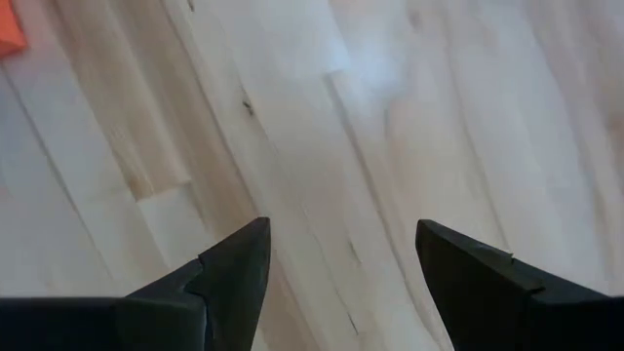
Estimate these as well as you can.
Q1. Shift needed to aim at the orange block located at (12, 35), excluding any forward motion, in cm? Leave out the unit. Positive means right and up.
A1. -21, 7

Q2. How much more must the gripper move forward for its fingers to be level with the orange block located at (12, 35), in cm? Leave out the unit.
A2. 12

